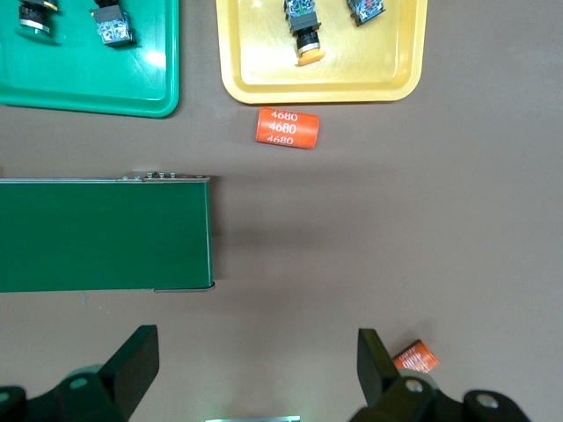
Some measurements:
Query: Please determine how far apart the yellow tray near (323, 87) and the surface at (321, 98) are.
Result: 2 centimetres
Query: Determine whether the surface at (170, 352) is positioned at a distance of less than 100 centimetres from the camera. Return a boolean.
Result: true
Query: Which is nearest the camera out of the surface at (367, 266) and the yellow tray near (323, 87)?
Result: the yellow tray near (323, 87)
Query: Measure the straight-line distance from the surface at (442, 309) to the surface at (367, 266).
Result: 17 centimetres
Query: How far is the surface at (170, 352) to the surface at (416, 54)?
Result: 60 centimetres
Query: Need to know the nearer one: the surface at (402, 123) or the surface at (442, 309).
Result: the surface at (402, 123)
